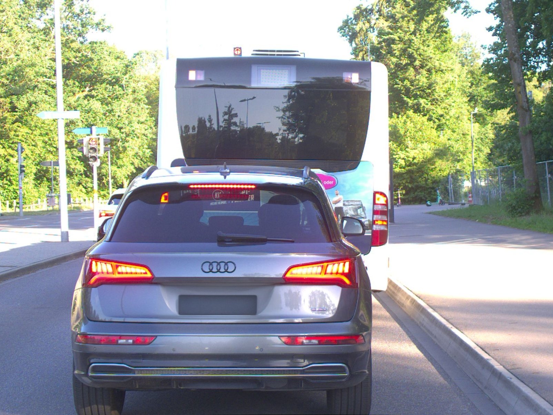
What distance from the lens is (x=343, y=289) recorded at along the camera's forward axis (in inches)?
276

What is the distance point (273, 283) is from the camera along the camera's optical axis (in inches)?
269

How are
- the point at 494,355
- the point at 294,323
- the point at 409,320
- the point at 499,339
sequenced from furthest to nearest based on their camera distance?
the point at 409,320 > the point at 499,339 > the point at 494,355 > the point at 294,323

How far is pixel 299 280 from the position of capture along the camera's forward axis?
6.82m

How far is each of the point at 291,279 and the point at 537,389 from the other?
7.13 ft

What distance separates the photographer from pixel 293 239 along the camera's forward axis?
23.0 ft

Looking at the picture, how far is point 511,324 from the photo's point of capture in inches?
449

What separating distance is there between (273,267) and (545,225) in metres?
26.5

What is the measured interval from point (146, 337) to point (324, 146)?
606cm

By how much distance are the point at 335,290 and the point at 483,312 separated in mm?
5834

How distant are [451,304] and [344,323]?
22.0 ft

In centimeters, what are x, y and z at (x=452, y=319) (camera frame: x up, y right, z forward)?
(-113, 179, 1200)

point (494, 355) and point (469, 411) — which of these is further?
point (494, 355)

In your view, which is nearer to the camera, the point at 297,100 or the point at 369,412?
the point at 369,412

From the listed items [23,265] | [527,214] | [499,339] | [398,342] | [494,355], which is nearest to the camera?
[494,355]

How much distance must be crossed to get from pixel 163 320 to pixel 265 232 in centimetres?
100

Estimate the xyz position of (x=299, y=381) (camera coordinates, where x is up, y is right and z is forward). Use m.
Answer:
(-0.99, 0.13, 6.80)

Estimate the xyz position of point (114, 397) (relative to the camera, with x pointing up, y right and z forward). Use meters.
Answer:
(-1.16, -0.99, 7.28)

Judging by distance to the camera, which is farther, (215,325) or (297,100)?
(297,100)

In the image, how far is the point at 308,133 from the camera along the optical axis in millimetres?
12566

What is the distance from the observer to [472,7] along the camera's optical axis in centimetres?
4428

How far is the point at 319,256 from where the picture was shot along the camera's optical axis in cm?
690

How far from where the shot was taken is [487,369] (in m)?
9.30
